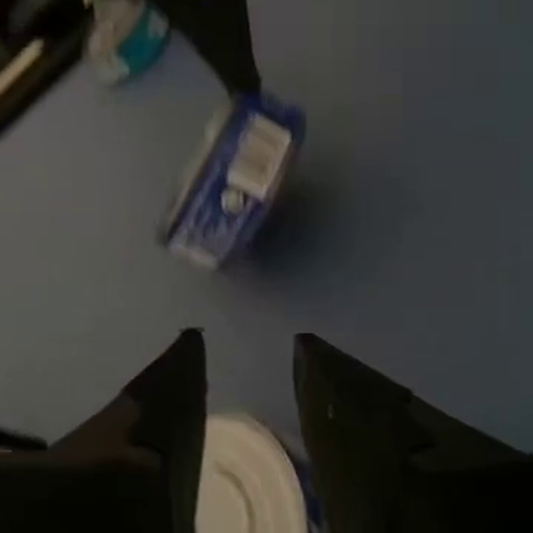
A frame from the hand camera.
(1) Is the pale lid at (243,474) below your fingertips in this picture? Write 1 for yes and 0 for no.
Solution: 1
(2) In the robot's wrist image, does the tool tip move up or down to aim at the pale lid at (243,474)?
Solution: down
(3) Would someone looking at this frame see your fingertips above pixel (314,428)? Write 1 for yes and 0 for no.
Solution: 1
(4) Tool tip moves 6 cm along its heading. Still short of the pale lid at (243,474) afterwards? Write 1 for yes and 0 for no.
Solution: 0
